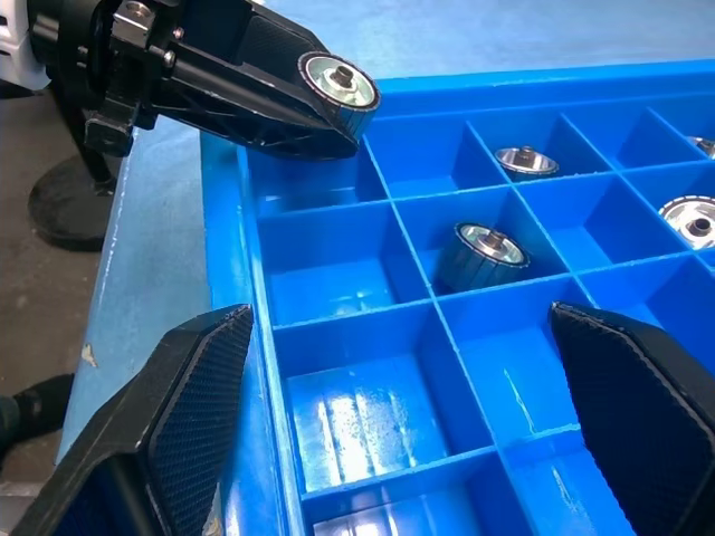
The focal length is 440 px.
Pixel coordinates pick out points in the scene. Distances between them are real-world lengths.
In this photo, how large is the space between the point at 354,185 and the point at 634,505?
0.580 feet

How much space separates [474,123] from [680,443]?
0.19 m

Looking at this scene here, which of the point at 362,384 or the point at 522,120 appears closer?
the point at 362,384

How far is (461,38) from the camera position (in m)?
0.39

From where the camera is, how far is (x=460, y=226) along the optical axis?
19.6 centimetres

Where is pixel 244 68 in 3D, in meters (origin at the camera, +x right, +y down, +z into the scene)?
(-0.034, -0.062, 0.136)

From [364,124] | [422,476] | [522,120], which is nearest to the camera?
[422,476]

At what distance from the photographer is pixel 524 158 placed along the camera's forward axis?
228 millimetres

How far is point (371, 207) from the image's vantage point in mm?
181

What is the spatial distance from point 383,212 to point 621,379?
12.2cm

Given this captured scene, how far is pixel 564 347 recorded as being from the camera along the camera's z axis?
98 millimetres

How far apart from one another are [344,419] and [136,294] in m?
0.12

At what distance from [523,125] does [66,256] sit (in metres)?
1.03

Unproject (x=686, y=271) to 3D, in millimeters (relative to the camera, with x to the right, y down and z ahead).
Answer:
(139, 1, 181)

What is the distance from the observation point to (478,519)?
0.465 ft

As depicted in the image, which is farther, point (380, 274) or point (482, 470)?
point (380, 274)

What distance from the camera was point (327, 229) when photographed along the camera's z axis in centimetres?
18.5

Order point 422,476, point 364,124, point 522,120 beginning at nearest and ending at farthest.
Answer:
point 422,476, point 364,124, point 522,120

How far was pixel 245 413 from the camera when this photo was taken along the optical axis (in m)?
0.11

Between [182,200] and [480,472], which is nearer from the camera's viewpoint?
[480,472]

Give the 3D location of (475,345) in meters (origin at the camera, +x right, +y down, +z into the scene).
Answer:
(0.052, 0.033, 0.187)

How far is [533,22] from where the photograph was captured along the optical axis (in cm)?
42.5

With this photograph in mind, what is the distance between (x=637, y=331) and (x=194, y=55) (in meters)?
0.13
